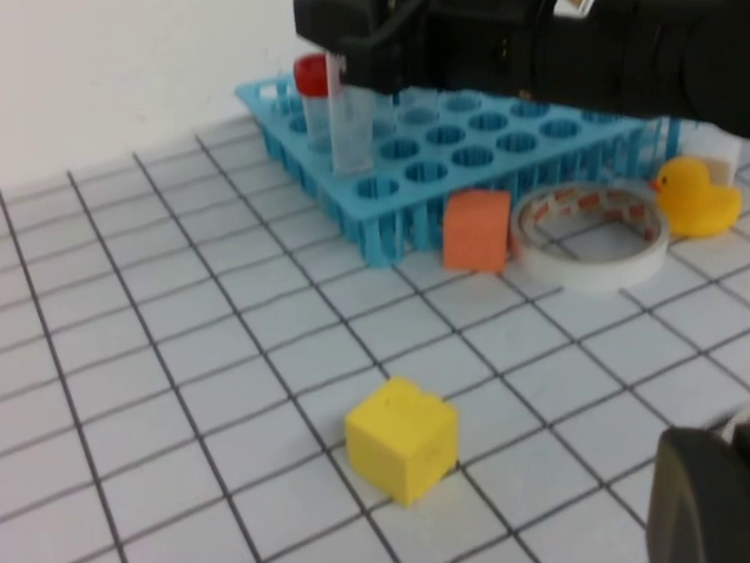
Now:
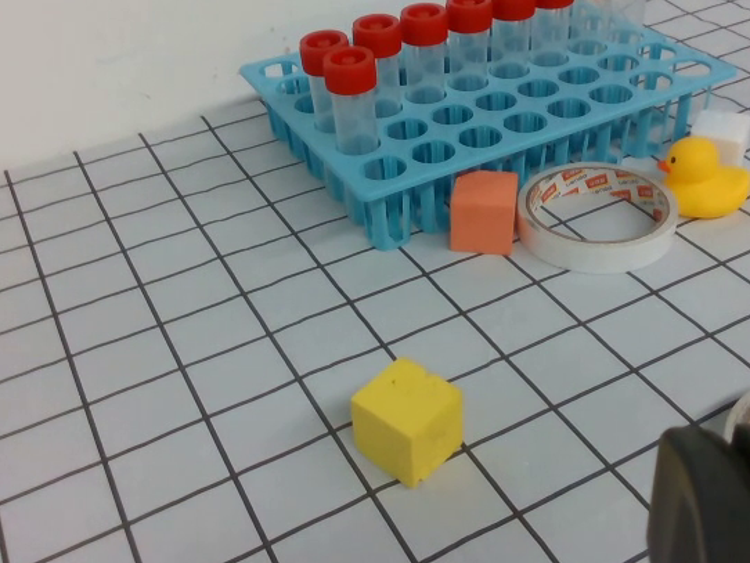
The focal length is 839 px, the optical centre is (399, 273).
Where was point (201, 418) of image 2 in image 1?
[194, 438]
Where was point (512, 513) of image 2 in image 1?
[507, 532]
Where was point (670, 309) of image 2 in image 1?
[663, 326]
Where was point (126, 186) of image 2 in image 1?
[120, 205]
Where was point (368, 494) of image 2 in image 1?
[363, 513]
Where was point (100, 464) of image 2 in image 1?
[93, 484]
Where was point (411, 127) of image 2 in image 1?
[404, 147]
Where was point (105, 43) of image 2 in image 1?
[100, 64]
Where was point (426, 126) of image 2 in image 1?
[419, 146]
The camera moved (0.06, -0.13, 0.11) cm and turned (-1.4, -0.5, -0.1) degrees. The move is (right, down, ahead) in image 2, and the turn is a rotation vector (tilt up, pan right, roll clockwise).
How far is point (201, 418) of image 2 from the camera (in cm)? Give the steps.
Match in image 1: (194, 438)
Lens distortion: small
With the camera's turn undone = (194, 438) rotated by (1.4, 0.5, 0.1) degrees = (202, 416)
Parallax in y = 416 - 418 = -2 px, too small to triangulate
Depth ~ 39.8 cm
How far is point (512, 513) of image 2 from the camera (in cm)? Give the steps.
Match in image 1: (507, 532)
Lens distortion: small
With the camera's turn undone = (507, 532) rotated by (1.4, 0.5, 0.1) degrees = (513, 510)
Parallax in y = 510 - 513 = -3 px, too small to triangulate
Depth ~ 34.9 cm
